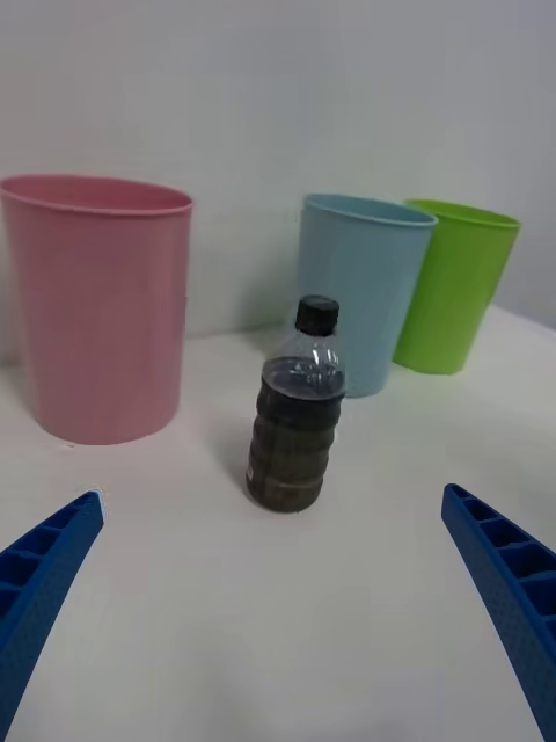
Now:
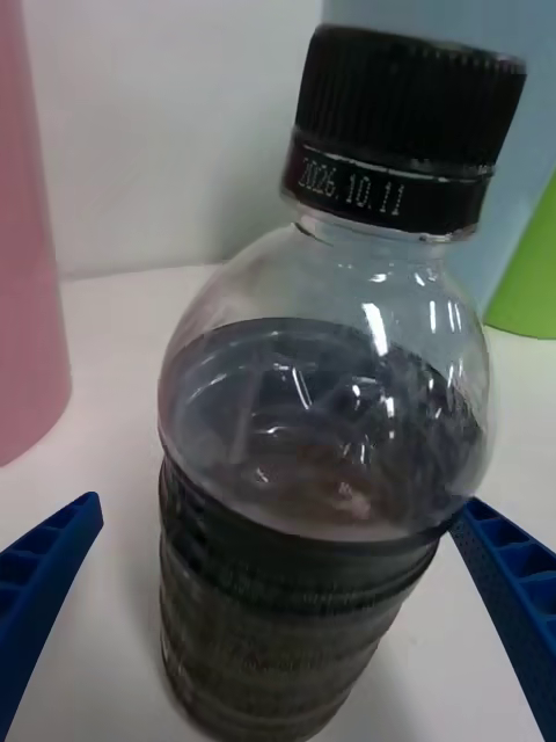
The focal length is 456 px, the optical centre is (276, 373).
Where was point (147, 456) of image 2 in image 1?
[223, 426]
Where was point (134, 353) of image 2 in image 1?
[205, 382]
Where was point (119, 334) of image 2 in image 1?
[194, 373]
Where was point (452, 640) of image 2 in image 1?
[361, 488]
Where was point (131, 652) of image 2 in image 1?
[233, 487]
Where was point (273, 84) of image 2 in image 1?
[274, 235]
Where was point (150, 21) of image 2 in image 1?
[212, 214]
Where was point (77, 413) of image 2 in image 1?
[185, 409]
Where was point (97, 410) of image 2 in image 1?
[194, 408]
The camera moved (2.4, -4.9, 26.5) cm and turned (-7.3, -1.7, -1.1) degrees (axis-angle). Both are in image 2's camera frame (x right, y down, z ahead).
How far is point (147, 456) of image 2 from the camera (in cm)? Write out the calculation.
Same point in image 1: (223, 426)
Lens distortion: small
Without the rotation = (223, 426) rotated by (7.3, 1.7, 1.1) degrees = (237, 367)
Disparity in x = 237 - 147 = 90 px
Pixels from centre = 237 - 276 = -39 px
Depth = (focal length · move right - pixels from centre · move ahead) / disparity = (456 · 2.4 - (-39) · 26.5) / 90 = (1094.4 - (-1033.5)) / 90 = 2127.9 / 90 = 23.6 cm
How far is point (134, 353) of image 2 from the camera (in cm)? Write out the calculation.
Same point in image 1: (205, 382)
Lens distortion: small
Without the rotation = (205, 382) rotated by (7.3, 1.7, 1.1) degrees = (219, 323)
Disparity in x = 219 - 134 = 85 px
Pixels from centre = 219 - 276 = -57 px
Depth = (focal length · move right - pixels from centre · move ahead) / disparity = (456 · 2.4 - (-57) · 26.5) / 85 = (1094.4 - (-1510.5)) / 85 = 2604.9 / 85 = 30.6 cm
